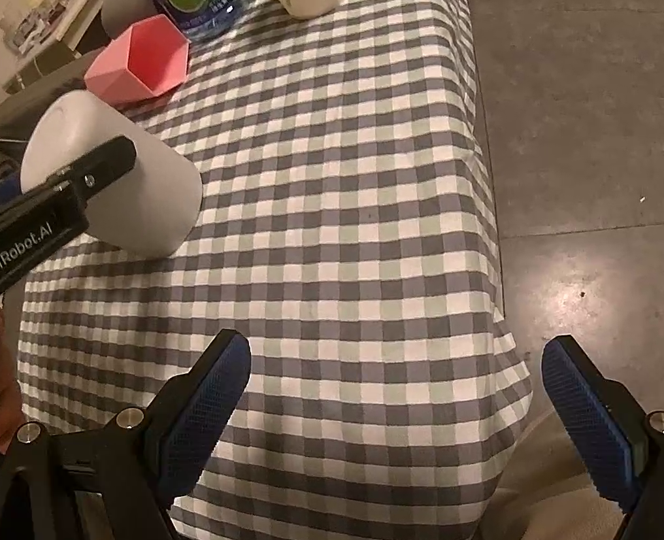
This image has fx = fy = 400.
(1) What depth does the camera see the spot at pixel (346, 506) at? Round it.
Solution: Estimated at 16 centimeters.
(2) For the log: distance between the spot at pixel (206, 439) and the spot at pixel (444, 526)? Round it.
Solution: That's roughly 12 centimeters.
(3) How much depth separates the spot at pixel (206, 439) from the spot at pixel (279, 289)? Round it.
Solution: Estimated 11 centimeters.
